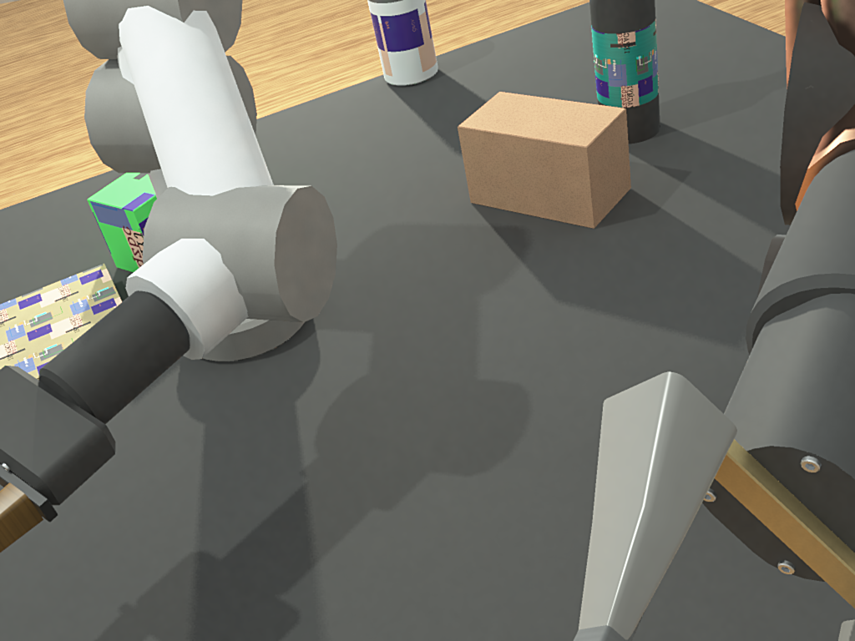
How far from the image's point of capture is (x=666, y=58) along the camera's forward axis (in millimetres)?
1143

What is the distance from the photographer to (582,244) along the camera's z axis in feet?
2.89

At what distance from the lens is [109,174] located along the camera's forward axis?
1.16 meters

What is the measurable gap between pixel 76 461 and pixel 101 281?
41.6 centimetres

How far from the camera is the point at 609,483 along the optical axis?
0.26 meters

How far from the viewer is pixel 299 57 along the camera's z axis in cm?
320.4

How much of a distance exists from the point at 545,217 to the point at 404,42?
1.185 ft

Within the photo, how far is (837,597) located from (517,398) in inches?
10.15

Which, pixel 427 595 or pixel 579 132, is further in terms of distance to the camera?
pixel 579 132

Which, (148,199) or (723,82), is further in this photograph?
(723,82)

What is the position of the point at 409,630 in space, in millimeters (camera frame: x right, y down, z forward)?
(-11, 182, 596)

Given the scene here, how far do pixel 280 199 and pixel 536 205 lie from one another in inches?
14.14

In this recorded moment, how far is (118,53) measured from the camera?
2.394 feet

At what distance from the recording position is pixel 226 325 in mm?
621

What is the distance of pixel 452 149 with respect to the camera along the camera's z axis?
1.06 metres

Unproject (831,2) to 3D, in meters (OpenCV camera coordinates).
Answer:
(0.148, -0.116, 0.371)

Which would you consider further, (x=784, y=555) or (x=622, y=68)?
(x=622, y=68)

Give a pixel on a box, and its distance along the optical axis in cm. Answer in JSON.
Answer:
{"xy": [547, 157], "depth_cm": 87.9}
